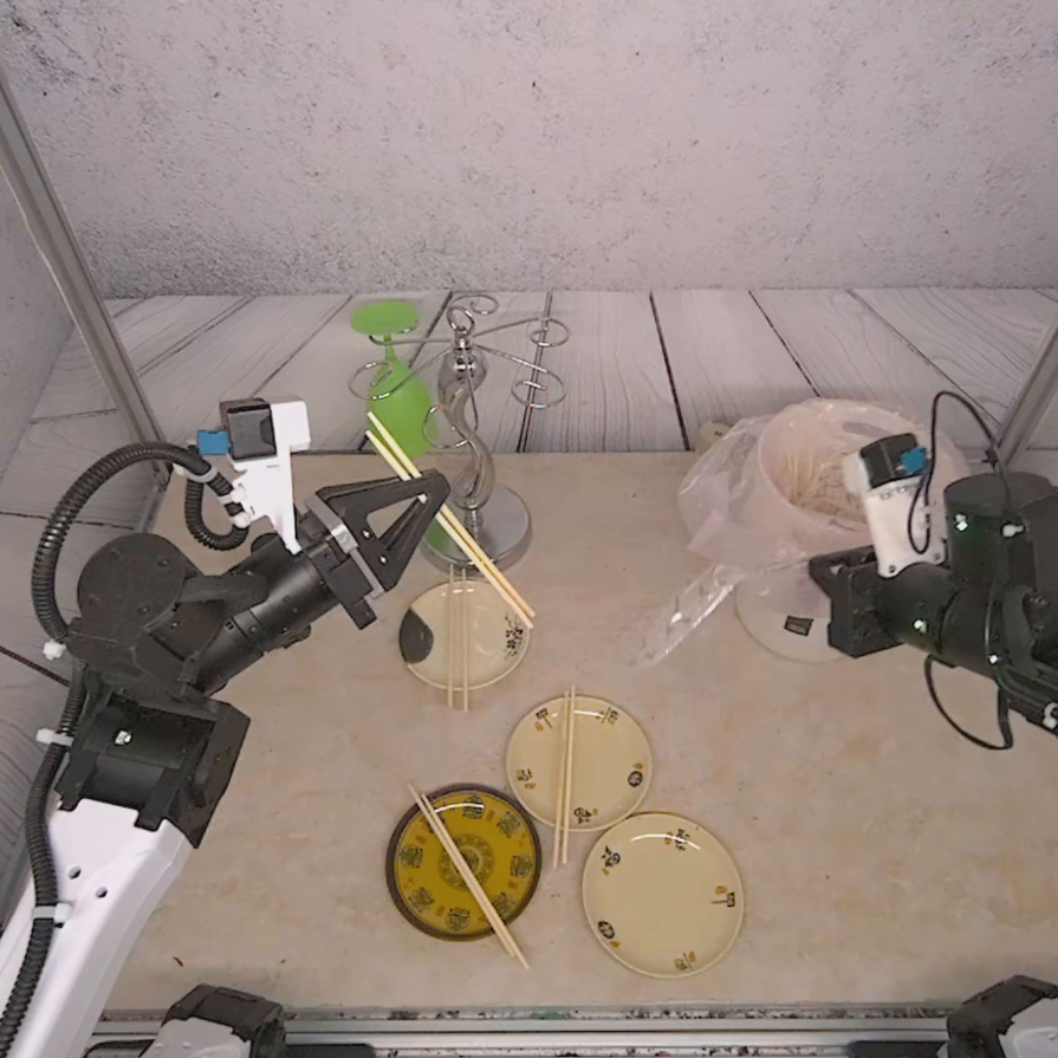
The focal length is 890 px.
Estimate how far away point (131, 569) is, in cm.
46.6
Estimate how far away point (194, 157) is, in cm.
95.3
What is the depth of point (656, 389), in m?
1.193
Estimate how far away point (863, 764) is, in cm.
94.2
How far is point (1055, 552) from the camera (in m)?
0.488
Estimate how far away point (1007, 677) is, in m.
0.499
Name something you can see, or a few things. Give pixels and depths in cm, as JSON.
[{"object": "yellow patterned plate", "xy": [497, 843], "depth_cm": 88.6}, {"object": "silver metal hook stand", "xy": [469, 328], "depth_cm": 91.0}]
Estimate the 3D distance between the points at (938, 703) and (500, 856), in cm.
46.1
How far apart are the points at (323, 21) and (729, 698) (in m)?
0.810
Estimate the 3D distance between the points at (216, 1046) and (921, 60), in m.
1.051
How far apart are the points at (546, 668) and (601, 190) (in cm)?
53.8
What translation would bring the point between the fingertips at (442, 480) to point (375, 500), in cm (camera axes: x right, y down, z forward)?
-3.9, 1.4, -3.2
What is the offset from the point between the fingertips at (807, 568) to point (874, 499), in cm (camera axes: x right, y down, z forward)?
1.6, -5.2, -9.6
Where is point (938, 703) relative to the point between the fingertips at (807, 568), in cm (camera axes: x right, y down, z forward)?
5.4, 8.6, -10.9
